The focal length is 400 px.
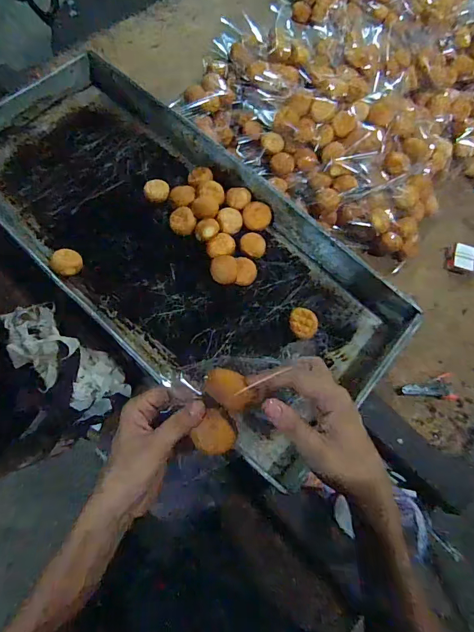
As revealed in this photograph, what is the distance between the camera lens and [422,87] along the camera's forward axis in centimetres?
94.3

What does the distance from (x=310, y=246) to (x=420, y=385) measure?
0.313m

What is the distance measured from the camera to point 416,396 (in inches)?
29.07

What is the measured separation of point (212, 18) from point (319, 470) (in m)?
1.130

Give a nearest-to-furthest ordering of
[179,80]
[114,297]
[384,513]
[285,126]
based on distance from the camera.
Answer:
[384,513]
[114,297]
[285,126]
[179,80]

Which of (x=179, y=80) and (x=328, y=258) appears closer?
(x=328, y=258)

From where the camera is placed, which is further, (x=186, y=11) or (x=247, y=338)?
(x=186, y=11)

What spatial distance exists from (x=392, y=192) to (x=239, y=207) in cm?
31.5

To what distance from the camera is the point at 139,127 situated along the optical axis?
77.6 cm

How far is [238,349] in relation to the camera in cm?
68.6

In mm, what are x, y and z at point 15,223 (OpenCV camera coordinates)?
(-408, -171, 691)

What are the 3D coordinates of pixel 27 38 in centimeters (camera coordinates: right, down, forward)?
(-97.5, -129.1, 168.6)

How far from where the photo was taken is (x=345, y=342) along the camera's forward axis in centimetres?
71.7

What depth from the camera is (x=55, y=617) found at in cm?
35.0

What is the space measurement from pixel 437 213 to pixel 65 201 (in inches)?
29.81

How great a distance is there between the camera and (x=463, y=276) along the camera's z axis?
0.823 metres

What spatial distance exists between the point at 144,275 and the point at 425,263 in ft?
1.851

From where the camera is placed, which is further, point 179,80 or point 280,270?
point 179,80

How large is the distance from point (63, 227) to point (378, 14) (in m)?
0.927

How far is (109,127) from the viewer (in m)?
0.784

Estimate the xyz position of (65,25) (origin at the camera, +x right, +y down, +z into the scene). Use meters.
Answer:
(-0.669, -1.142, 1.427)

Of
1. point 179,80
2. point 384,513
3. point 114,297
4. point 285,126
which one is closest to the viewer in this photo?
point 384,513

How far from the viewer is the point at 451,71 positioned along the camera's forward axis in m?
0.958
